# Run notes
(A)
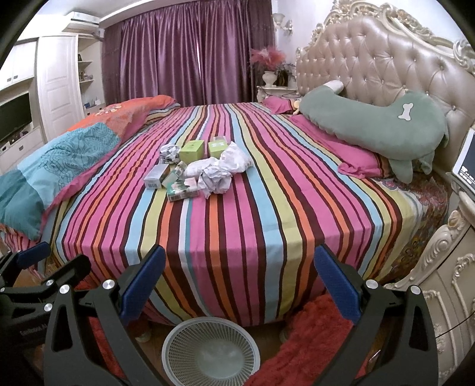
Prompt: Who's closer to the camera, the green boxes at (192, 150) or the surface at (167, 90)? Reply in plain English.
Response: Closer: the green boxes at (192, 150)

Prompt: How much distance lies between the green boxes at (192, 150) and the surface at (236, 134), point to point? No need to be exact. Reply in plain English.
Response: ~30 cm

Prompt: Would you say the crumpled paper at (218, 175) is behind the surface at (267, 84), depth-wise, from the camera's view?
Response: Nope

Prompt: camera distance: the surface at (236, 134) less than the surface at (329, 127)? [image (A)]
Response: Nope

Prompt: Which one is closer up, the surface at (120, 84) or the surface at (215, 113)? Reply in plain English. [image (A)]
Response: The surface at (215, 113), it seems.

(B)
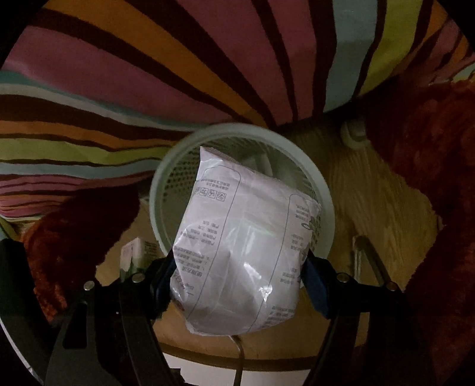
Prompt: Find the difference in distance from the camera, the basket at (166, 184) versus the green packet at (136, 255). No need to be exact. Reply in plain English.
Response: Approximately 12 cm.

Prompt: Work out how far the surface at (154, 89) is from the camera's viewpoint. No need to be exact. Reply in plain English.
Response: The depth is 9 cm.

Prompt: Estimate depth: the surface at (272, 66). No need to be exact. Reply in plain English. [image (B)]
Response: Maybe 10 cm.

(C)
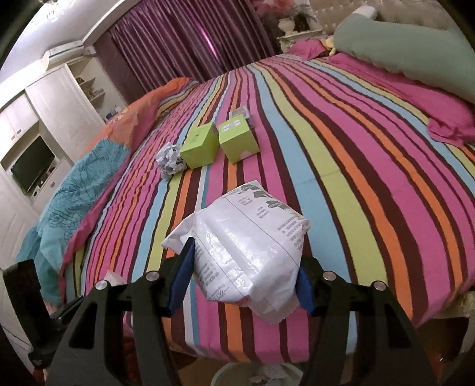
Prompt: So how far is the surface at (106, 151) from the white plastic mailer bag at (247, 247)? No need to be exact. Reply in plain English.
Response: Around 76 cm, point to point.

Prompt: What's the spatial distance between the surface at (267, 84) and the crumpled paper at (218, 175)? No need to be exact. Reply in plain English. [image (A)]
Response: It's about 213 cm.

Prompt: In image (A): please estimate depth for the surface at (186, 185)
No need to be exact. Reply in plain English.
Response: Approximately 40 cm.

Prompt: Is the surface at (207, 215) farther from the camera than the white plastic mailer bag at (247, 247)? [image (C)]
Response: Yep

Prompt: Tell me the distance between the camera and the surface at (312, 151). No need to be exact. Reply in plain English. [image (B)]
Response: 40 cm from the camera.

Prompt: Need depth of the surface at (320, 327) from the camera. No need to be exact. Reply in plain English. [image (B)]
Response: I'd estimate 50 cm.

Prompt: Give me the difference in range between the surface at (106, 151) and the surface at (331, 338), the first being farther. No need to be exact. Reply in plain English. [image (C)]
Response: 54 cm, approximately.

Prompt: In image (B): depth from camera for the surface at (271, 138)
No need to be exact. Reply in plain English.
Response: Around 19 cm.

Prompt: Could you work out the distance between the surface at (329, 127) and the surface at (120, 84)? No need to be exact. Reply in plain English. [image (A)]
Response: Somewhere around 323 cm.

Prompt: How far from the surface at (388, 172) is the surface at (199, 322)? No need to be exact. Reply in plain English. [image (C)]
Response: My estimate is 30 cm.

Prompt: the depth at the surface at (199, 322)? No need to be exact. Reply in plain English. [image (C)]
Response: About 17 cm from the camera.

